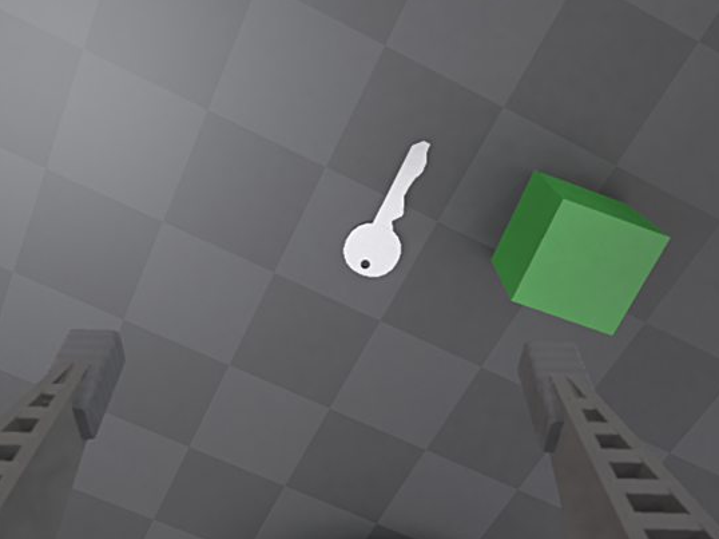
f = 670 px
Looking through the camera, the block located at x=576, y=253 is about 213 millimeters away.
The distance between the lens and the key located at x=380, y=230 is 245 millimeters.
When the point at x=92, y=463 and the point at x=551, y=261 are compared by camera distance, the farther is the point at x=92, y=463.
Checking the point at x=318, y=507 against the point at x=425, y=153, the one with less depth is the point at x=425, y=153.
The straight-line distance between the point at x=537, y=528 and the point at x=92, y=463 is 199 millimeters.
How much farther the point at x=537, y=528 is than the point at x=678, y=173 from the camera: 60 millimeters.
